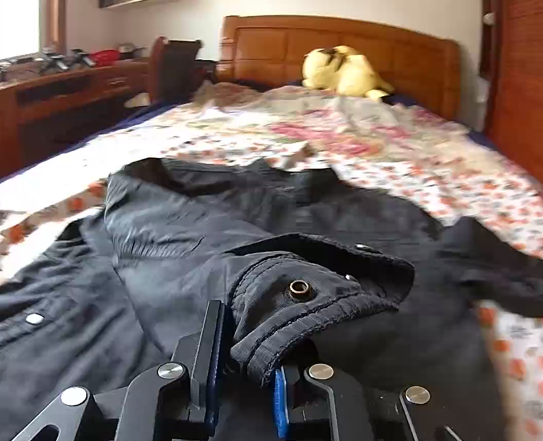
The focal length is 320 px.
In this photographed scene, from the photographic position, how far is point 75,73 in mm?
1185

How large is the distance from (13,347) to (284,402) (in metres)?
0.27

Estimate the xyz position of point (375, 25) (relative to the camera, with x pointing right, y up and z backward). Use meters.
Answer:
(0.623, 1.119, -1.502)

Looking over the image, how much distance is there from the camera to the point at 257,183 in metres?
0.58

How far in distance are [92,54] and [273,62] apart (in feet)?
3.49

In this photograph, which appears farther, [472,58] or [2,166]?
[472,58]

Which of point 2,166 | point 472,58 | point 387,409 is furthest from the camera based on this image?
point 472,58

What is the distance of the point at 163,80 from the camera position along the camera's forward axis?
1.26 metres

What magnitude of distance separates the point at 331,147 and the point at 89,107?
124.8 cm

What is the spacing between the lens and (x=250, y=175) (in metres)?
0.60

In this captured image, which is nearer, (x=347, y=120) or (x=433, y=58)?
(x=347, y=120)

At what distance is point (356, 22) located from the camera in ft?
5.00

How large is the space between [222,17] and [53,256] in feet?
6.29

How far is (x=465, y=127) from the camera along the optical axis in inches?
54.07

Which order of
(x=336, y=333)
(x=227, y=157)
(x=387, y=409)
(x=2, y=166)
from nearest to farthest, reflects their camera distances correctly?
1. (x=387, y=409)
2. (x=336, y=333)
3. (x=227, y=157)
4. (x=2, y=166)

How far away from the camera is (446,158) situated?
2.703ft

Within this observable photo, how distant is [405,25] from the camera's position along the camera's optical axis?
148.9cm

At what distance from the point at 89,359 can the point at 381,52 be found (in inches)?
73.93

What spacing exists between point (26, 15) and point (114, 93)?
819 mm

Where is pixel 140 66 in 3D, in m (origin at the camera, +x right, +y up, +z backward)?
(-0.773, 0.945, -1.645)

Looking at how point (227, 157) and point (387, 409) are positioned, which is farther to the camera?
point (227, 157)

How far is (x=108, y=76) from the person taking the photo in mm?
1407

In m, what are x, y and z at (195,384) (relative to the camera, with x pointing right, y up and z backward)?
(-0.018, -0.041, -0.070)
